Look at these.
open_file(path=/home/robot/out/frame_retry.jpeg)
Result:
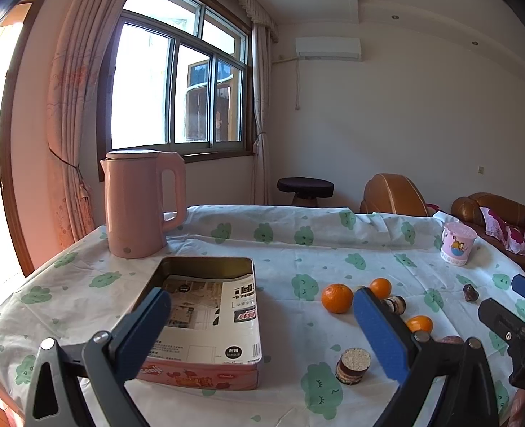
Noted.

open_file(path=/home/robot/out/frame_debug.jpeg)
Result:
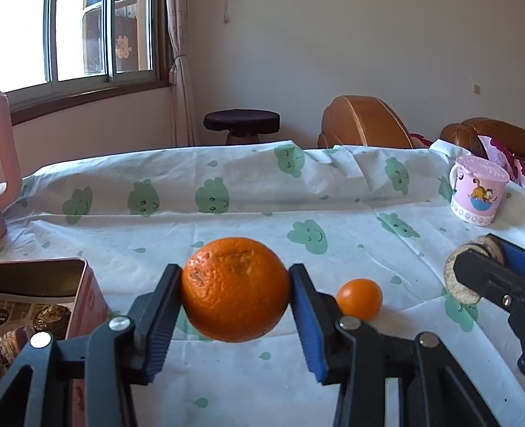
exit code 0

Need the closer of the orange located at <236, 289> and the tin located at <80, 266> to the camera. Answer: the orange
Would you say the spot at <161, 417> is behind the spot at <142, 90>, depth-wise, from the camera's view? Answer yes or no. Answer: no
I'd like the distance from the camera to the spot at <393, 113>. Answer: approx. 128.8cm
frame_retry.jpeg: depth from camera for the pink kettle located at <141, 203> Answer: approx. 39.9cm
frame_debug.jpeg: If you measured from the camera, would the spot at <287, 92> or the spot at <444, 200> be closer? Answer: the spot at <444, 200>
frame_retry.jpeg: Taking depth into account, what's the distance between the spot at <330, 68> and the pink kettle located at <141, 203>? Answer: approx. 272.1cm
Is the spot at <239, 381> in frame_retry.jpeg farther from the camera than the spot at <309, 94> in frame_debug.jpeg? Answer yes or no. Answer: no
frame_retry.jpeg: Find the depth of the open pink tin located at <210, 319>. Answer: approx. 26.6cm
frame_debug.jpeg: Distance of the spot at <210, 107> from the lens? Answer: approx. 240.6cm
